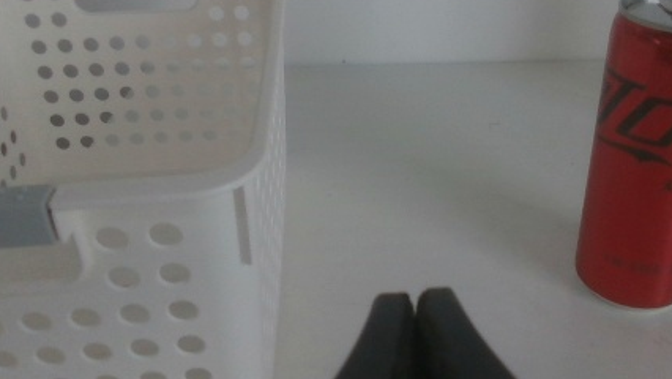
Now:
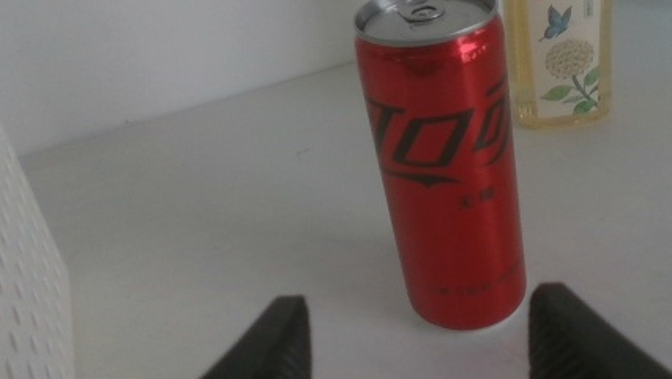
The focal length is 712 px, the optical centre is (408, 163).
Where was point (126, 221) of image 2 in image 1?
[334, 139]
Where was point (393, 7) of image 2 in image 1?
[655, 0]
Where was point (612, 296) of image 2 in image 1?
out of view
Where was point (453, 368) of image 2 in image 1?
[605, 331]
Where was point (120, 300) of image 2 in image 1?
[323, 197]
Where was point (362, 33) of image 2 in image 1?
[625, 12]
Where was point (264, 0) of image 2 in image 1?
out of view
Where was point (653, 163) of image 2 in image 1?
out of view
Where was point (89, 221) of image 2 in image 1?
[303, 130]
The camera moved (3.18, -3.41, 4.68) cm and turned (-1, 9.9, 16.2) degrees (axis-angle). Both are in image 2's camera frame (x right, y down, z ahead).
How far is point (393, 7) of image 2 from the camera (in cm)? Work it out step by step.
Match in image 1: (655, 0)
Lens distortion: small
With the camera's turn undone = (655, 0) rotated by (1, -9.9, -16.2) degrees = (472, -50)
Shift in x = 472 - 393 = 79 px
Pixels from centre = 472 - 408 = 64 px
Depth = (focal length · move right - pixels from centre · move ahead) / shift = (712 · 3.18 - 64 · 4.68) / 79 = (2264.16 - 299.52) / 79 = 1964.64 / 79 = 24.9 cm
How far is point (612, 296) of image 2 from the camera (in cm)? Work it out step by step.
Match in image 1: out of view, so can't triangulate
Estimated depth ≈ 31.9 cm
